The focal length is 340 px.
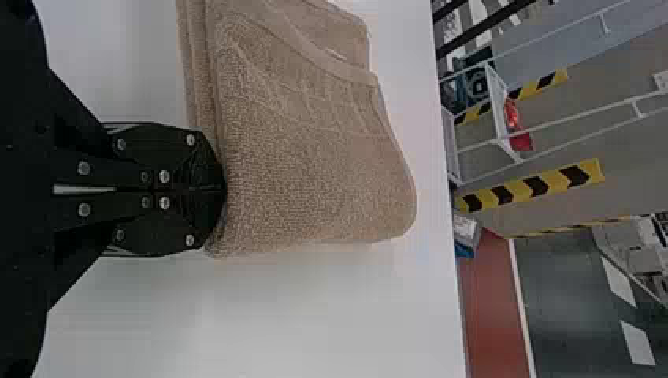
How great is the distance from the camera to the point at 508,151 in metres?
1.84

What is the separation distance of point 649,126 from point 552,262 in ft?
7.35

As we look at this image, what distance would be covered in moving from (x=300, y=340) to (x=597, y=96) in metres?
2.21

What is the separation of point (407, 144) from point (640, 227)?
734.6cm

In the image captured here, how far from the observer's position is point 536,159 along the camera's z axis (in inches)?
75.26

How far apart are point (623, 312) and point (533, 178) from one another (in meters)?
5.06

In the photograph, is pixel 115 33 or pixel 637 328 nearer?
pixel 115 33

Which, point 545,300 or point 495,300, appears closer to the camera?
point 495,300

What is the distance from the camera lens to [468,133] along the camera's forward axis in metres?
2.34

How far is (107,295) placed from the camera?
0.17 meters

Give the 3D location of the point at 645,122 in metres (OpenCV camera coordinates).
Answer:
(1.451, -0.311, 1.609)

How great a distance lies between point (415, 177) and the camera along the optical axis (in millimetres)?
399

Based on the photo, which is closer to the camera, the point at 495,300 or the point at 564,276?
the point at 495,300

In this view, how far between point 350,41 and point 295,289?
0.27m

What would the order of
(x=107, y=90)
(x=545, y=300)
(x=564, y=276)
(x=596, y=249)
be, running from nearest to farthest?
(x=107, y=90) < (x=545, y=300) < (x=564, y=276) < (x=596, y=249)

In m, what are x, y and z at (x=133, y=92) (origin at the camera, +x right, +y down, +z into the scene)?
(-0.131, -0.061, 0.217)

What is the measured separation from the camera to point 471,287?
214.3 centimetres

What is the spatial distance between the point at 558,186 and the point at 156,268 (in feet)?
6.87

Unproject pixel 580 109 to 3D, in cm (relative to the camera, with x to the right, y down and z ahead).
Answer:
(133.2, -43.1, 187.0)

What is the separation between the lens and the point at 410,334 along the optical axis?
0.31m

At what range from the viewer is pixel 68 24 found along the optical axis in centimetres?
20.1

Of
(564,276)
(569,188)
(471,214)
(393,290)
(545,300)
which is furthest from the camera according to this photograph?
(564,276)

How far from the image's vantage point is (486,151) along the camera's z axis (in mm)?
2141
